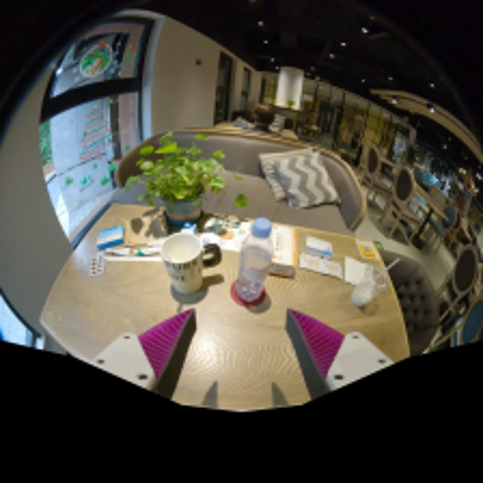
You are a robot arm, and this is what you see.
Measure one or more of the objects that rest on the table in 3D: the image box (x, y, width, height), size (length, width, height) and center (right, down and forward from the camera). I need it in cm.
1. white mug: [162, 233, 60, 60]; [12.6, 9.0, 13.0]; [-11.4, 5.6, 42.6] cm

